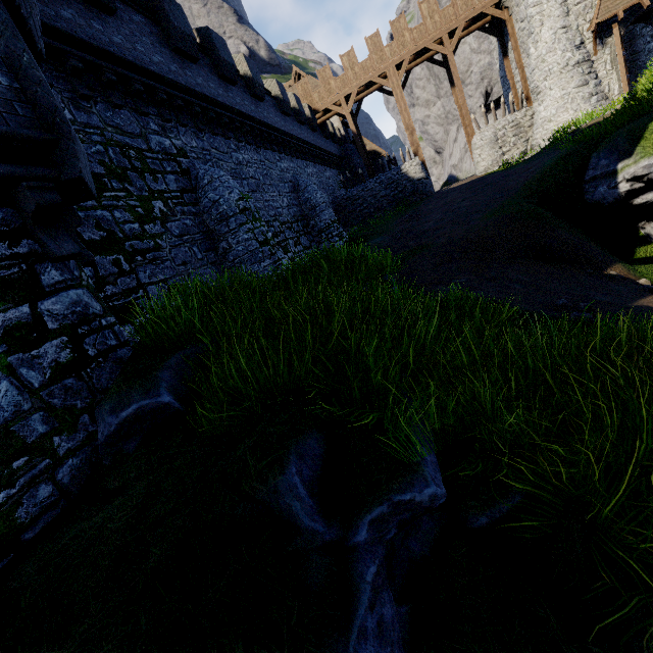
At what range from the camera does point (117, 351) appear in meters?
4.43

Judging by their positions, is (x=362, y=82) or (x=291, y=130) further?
(x=362, y=82)

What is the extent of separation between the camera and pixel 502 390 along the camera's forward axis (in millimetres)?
3443

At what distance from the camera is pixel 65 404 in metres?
3.68

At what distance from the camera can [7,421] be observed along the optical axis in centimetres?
320

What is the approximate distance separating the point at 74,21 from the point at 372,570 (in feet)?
42.7

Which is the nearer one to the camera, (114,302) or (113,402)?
(113,402)

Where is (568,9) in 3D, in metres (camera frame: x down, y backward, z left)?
(-17.97, -18.52, -13.74)

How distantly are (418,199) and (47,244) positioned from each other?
26.3 metres

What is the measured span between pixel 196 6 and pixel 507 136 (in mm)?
90716

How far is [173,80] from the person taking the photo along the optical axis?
37.0 ft

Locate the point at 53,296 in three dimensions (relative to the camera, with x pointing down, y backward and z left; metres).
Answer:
(-0.36, -3.89, 3.25)

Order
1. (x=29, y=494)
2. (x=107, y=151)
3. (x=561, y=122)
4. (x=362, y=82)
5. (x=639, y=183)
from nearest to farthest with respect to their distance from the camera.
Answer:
(x=29, y=494), (x=107, y=151), (x=639, y=183), (x=561, y=122), (x=362, y=82)

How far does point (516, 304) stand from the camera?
694 centimetres

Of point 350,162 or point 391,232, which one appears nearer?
point 391,232

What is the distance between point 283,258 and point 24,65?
8.87 meters

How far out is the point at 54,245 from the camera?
3.91 meters

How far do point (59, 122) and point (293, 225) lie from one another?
14.9 m

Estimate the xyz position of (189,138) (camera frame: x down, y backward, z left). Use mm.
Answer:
(-6946, -12047, 5063)

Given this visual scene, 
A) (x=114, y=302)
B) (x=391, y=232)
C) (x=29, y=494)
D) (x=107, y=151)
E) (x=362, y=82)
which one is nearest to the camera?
(x=29, y=494)

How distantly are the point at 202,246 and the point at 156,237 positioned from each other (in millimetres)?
1800

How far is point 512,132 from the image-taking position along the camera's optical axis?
23.1 meters

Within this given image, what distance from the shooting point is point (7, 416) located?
10.5ft
